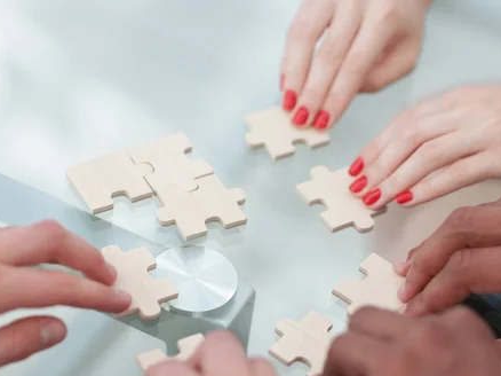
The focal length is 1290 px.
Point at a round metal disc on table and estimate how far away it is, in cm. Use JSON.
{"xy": [198, 277], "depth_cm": 72.0}
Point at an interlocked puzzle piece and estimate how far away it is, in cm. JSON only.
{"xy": [336, 200], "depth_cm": 78.3}
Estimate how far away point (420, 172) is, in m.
0.786
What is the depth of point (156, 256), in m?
0.723
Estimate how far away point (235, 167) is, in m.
0.802
